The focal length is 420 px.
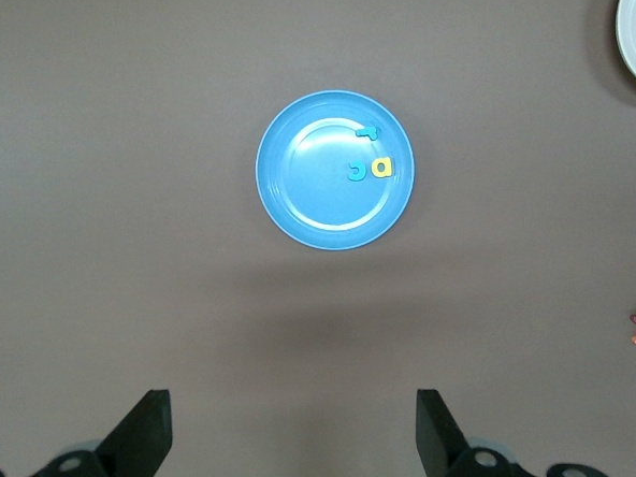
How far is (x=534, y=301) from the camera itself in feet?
1.83

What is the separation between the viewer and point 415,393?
58.9 centimetres

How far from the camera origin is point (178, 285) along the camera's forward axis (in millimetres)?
580

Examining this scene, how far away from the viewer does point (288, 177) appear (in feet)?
1.78

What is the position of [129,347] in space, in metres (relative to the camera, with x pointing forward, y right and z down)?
(0.600, -0.272, 0.158)

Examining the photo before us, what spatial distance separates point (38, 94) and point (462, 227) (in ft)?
1.92

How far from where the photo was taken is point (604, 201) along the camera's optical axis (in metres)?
0.53

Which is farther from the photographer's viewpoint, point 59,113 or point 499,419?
point 499,419

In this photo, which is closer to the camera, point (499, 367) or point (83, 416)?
point (499, 367)

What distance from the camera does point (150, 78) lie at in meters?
0.54

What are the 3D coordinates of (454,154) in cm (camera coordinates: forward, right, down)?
(53.2, 17.6, -10.8)

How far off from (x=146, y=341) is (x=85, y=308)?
0.10 meters

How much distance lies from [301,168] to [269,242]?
10.8 centimetres

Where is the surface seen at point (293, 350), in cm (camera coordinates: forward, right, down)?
(58.7, -3.4, 15.9)

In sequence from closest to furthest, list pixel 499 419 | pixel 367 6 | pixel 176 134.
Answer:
pixel 367 6 → pixel 176 134 → pixel 499 419

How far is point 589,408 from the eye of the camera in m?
0.58

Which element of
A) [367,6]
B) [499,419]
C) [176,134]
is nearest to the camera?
[367,6]

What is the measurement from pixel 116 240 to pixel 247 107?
256 millimetres

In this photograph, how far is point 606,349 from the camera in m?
0.56

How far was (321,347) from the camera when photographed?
1.918 feet

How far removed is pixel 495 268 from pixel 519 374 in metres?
0.16

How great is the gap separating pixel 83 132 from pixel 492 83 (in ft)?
1.75
